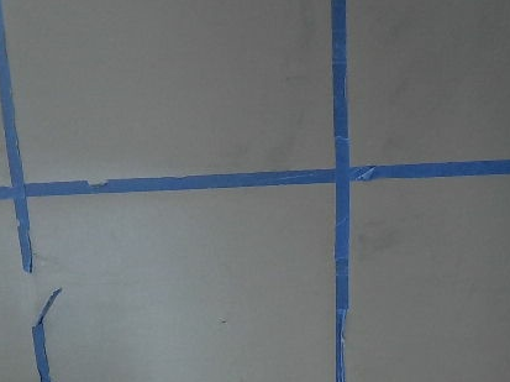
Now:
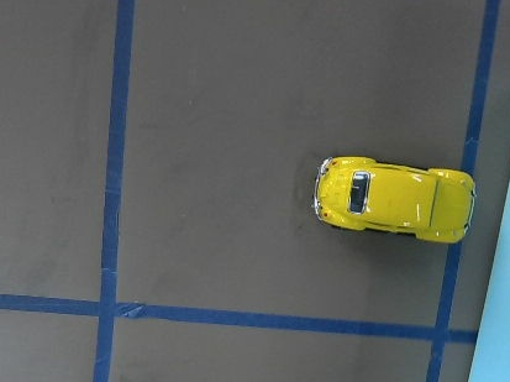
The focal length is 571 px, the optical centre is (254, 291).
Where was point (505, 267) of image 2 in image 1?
out of view
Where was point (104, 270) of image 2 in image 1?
[337, 138]
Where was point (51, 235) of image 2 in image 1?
[288, 113]
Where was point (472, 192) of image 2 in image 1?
out of view
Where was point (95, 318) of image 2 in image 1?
[333, 184]
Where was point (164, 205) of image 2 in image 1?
[387, 68]
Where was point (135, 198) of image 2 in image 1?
[359, 65]
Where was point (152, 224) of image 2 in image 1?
[377, 88]
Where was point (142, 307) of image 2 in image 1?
[374, 168]
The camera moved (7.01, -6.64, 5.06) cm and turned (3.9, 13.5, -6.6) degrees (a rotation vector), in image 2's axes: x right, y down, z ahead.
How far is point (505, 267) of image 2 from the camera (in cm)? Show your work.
In image 1: out of view, so can't triangulate
Depth by eye ~ 39.6 cm
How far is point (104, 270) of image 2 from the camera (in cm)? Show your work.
In image 1: (337, 138)
Lens distortion: small
Without the rotation = (337, 138) rotated by (-3.9, -13.5, 6.6) degrees = (216, 183)
Disparity in x = 216 - 104 = 112 px
Pixels from centre = 216 - 254 = -38 px
Depth = (focal length * move right - pixels from centre * move ahead) / disparity = (571 * 7.01 - (-38) * 5.06) / 112 = (4002.71 - (-192.28)) / 112 = 4194.99 / 112 = 37.5 cm
